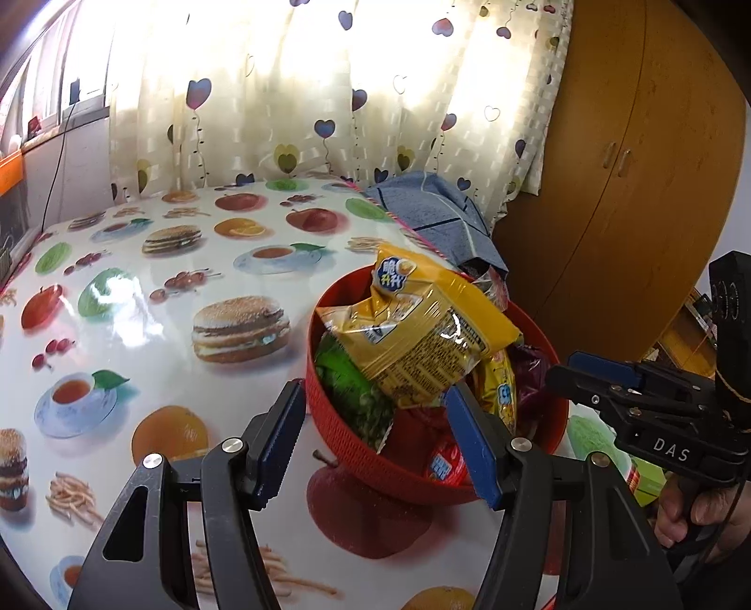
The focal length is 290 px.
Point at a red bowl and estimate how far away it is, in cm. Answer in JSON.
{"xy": [397, 477], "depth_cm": 13.4}
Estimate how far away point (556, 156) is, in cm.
70.8
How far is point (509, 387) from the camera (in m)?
0.164
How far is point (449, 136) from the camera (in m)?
0.738
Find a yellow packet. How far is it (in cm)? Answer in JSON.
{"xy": [423, 327], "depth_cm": 15.5}
